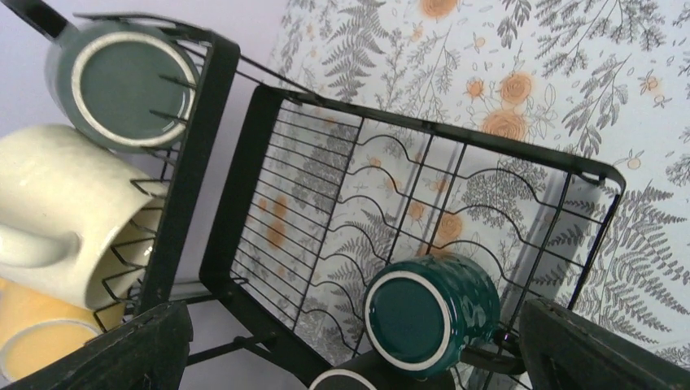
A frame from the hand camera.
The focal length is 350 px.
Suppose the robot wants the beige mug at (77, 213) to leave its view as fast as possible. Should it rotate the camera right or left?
right

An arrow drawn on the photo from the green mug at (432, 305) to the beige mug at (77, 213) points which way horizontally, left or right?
left

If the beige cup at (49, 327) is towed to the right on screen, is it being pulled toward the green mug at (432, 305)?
yes

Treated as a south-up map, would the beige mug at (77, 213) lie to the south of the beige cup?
yes

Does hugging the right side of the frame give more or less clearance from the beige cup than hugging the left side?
more

